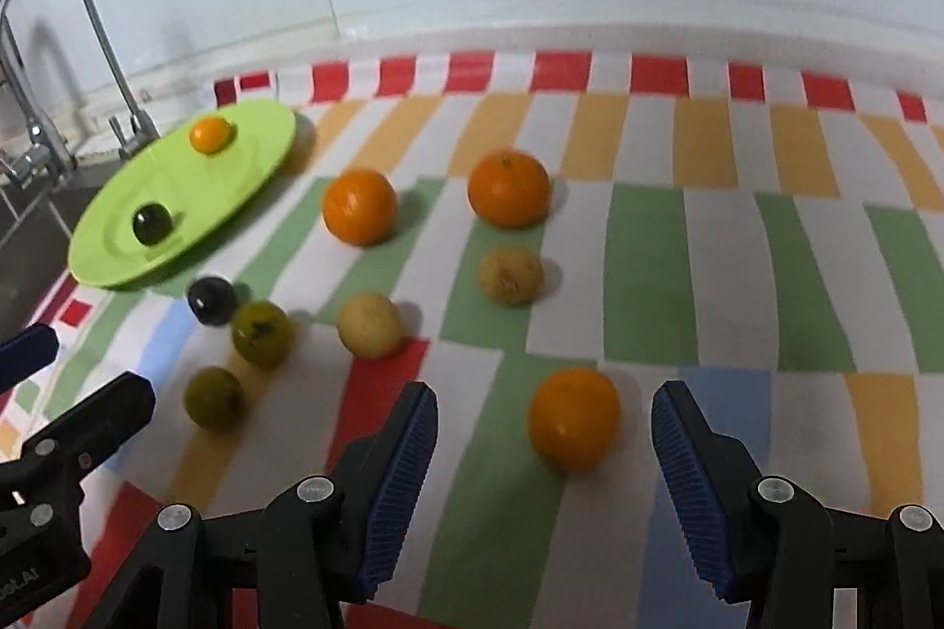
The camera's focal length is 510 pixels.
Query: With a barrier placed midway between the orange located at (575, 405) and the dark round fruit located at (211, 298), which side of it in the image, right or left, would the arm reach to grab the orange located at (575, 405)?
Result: Right.
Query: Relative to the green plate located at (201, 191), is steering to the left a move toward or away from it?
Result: Toward.
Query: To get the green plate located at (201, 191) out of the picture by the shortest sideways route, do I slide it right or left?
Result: Left.
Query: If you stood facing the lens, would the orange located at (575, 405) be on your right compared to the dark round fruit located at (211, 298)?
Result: No.
